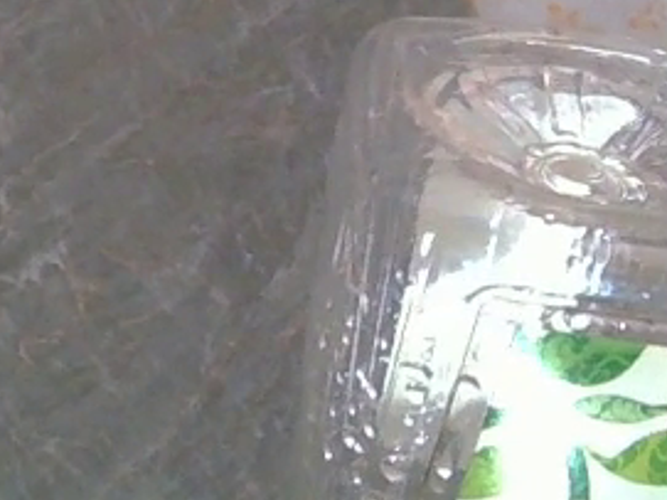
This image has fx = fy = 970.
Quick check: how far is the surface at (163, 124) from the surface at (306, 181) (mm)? Roughly 90 mm
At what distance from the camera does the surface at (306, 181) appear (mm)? Roughly 487 mm
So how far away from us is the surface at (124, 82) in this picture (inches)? Roughly 16.2 in
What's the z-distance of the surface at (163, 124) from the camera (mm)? Roughly 425 mm
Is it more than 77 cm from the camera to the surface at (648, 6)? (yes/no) No
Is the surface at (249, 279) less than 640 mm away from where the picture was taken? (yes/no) Yes
